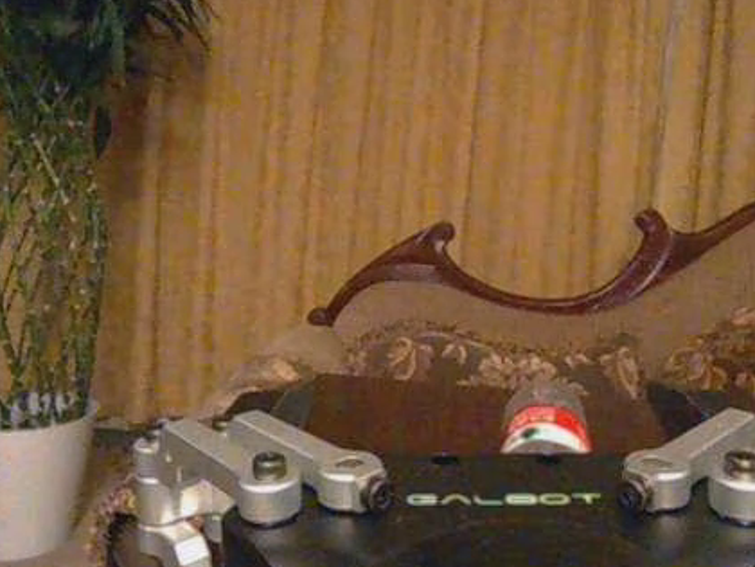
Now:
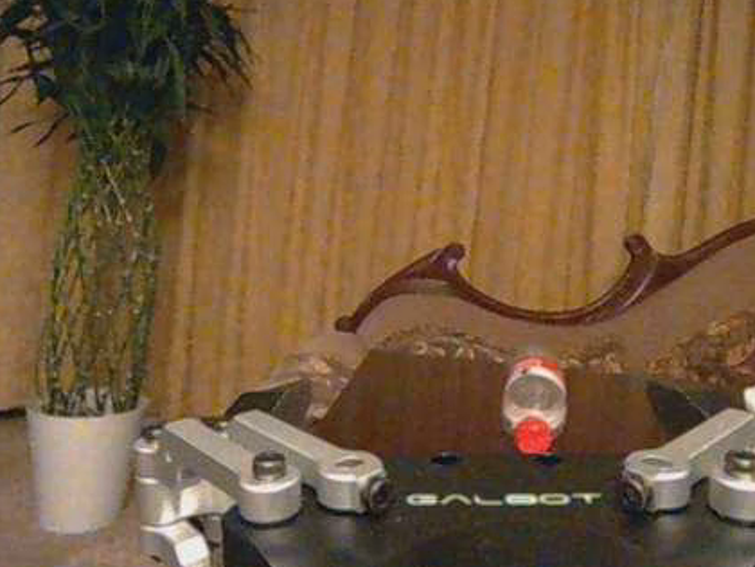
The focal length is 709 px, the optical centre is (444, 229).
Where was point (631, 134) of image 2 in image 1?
[640, 97]
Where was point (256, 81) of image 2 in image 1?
[216, 43]
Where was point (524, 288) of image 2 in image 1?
[522, 273]
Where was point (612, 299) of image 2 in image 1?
[622, 284]
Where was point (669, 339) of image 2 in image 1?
[689, 330]
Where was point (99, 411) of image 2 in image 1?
[42, 420]
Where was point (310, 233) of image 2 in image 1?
[283, 213]
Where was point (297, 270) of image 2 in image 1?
[270, 255]
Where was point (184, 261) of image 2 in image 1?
[144, 247]
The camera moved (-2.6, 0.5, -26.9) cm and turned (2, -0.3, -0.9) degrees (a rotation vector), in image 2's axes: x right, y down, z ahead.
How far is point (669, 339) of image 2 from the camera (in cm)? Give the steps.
In image 1: (689, 330)
Lens distortion: small
Without the rotation = (689, 330) rotated by (-2, 0.3, 0.9) degrees = (693, 360)
Shift in x = 693 - 669 = 24 px
Pixels from centre = 693 - 444 = 249 px
Depth = (focal length × move right - pixels from centre × move ahead) / shift = (709 × (-2.6) - 249 × (-26.9)) / 24 = (-1843.4 - (-6698.1)) / 24 = 4854.7 / 24 = 202.3 cm
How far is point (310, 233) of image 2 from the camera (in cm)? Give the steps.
In image 1: (283, 213)
Lens distortion: small
Without the rotation = (283, 213) rotated by (-2, 0.3, 0.9) degrees = (287, 235)
Shift in x = 287 - 310 = -23 px
Pixels from centre = 287 - 444 = -157 px
Depth = (focal length × move right - pixels from centre × move ahead) / shift = (709 × (-2.6) - (-157) × (-26.9)) / (-23) = (-1843.4 - 4223.3) / (-23) = -6066.7 / (-23) = 263.8 cm
